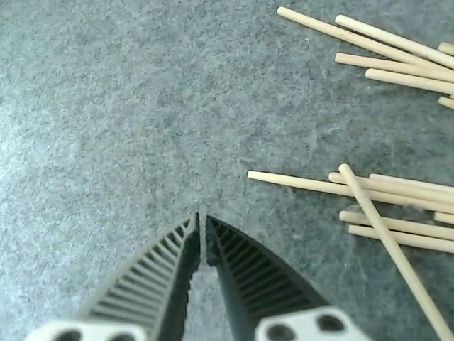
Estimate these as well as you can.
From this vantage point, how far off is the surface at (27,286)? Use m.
Looks like 0.218 m.
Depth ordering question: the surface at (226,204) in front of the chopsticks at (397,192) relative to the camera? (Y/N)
N.
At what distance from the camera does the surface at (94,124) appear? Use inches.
Roughly 9.6 in.
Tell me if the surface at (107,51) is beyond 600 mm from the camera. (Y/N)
N.
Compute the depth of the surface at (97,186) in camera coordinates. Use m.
The surface at (97,186) sits about 0.226 m away.
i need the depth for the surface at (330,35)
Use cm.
20.8 cm from the camera.
